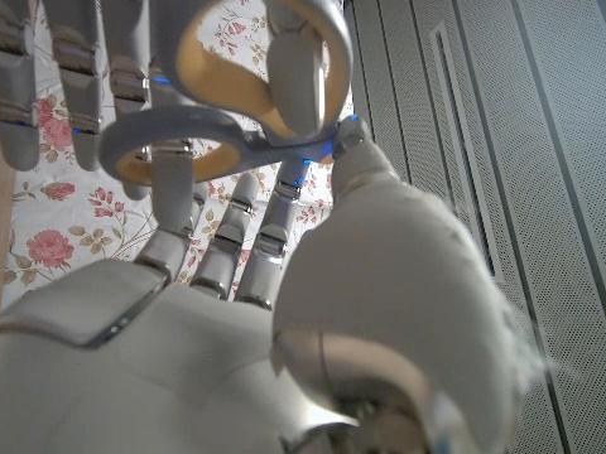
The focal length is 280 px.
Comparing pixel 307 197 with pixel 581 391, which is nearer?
pixel 307 197

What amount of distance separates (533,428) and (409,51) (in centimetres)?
167.1

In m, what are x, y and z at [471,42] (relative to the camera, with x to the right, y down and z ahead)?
(0.746, -0.765, 1.361)

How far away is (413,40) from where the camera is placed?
5.210 ft

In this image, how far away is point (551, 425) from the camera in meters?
1.072

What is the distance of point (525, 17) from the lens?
1.207 metres

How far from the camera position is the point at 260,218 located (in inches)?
28.15

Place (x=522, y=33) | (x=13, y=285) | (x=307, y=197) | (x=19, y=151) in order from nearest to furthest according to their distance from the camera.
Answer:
1. (x=19, y=151)
2. (x=13, y=285)
3. (x=307, y=197)
4. (x=522, y=33)

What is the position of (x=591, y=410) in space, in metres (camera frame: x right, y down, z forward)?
(0.941, 0.561, 0.998)

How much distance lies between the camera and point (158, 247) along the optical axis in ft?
0.345

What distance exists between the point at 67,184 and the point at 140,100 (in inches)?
20.22

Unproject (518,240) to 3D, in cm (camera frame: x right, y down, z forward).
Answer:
(83.8, 5.1, 118.7)

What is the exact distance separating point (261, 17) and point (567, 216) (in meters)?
1.199

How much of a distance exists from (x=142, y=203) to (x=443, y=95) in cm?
145.4

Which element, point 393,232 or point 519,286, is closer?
point 393,232

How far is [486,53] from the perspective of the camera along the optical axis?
1313mm

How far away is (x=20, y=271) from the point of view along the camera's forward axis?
433 millimetres

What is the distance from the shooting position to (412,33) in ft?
5.240

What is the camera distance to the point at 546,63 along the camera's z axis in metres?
1.150

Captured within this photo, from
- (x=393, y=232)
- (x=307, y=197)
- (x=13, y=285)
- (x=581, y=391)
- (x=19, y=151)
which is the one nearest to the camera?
(x=393, y=232)

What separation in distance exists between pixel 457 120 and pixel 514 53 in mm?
278

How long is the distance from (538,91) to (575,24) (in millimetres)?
200

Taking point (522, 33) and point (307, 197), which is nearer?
point (307, 197)
